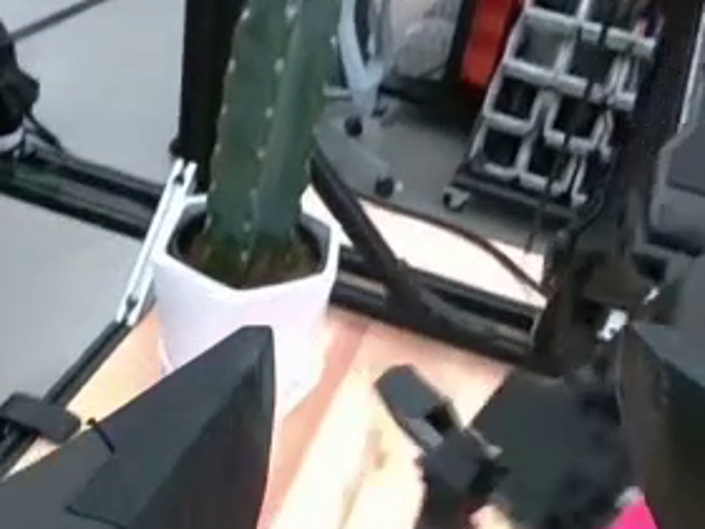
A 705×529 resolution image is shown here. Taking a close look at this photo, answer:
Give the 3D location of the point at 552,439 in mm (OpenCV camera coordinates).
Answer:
(88, 76, 359)

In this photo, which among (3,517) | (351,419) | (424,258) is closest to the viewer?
(3,517)

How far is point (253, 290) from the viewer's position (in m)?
0.574

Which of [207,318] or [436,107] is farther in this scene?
[436,107]

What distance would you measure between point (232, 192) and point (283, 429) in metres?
0.200

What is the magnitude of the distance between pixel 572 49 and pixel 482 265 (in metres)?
1.478

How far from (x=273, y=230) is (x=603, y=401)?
284 millimetres

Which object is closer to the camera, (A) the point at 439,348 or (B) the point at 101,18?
(A) the point at 439,348

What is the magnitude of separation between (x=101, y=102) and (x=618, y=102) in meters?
1.652

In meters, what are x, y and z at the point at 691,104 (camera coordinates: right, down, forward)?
(0.173, -0.081, 0.407)

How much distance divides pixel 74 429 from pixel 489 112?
6.151 feet

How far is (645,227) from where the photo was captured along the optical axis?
0.383 meters

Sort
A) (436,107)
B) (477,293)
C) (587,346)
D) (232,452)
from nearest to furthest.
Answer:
(232,452) → (587,346) → (477,293) → (436,107)

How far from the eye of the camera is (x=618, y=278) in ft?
2.178

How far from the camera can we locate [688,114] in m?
0.405

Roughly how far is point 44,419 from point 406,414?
1.105 ft

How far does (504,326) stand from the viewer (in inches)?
30.14

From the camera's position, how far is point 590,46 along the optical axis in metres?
2.113

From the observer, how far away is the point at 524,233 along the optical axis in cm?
233.9

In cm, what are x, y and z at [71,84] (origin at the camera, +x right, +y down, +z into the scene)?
(-96.1, -61.8, 277.0)

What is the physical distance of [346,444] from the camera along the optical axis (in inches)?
25.27

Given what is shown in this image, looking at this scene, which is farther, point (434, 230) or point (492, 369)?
point (434, 230)

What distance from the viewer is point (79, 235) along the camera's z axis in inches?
81.96
